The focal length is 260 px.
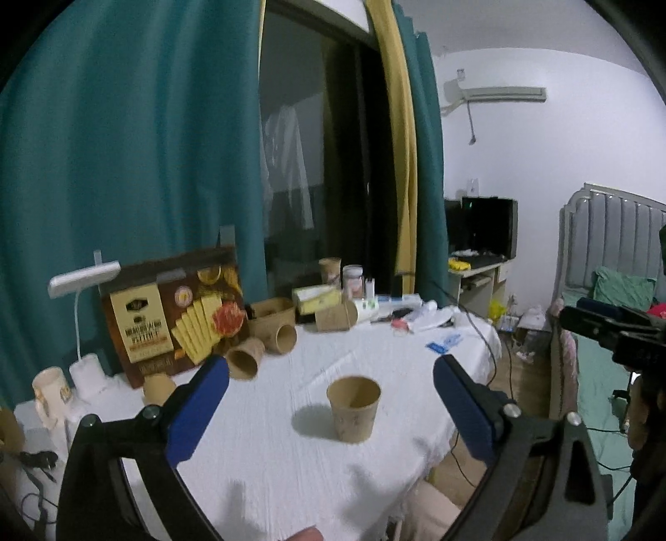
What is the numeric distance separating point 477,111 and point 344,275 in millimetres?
2094

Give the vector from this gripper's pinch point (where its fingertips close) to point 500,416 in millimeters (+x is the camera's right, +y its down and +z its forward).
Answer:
(57, 9, -68)

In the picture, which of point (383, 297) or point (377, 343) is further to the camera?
point (383, 297)

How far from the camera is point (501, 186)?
166.9 cm

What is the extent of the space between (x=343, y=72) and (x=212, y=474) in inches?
70.16

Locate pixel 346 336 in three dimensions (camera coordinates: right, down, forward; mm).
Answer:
(42, 135, 651)

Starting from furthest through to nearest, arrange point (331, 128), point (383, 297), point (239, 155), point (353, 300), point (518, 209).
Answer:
1. point (518, 209)
2. point (331, 128)
3. point (383, 297)
4. point (353, 300)
5. point (239, 155)

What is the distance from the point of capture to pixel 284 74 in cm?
118.0

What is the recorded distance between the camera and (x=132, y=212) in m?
0.446

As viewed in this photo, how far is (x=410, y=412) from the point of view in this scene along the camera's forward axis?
371 millimetres

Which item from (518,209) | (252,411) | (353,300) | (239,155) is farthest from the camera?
(518,209)

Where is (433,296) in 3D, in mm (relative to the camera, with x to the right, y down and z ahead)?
(523, 66, 1222)

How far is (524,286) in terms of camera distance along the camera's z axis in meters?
1.702

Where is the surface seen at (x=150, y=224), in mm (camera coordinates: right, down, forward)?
(-428, -141, 493)

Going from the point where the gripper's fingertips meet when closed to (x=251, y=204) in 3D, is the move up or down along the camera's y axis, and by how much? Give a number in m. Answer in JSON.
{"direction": "up", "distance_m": 0.244}

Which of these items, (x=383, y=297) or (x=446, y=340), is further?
(x=383, y=297)

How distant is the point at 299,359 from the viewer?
55.9 cm

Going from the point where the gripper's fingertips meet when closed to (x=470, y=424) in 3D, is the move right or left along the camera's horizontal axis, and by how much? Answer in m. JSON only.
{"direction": "right", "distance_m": 0.050}

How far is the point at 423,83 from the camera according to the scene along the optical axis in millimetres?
1206

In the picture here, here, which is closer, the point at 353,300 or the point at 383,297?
the point at 353,300

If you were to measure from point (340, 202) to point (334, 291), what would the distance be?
80.7cm

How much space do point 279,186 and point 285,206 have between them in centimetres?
13.1

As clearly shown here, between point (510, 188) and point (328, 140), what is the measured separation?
5.001 feet

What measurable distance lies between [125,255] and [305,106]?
138.5 centimetres

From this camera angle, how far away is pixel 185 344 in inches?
19.43

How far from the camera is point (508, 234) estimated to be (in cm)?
151.2

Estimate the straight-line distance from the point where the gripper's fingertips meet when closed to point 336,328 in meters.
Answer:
0.551
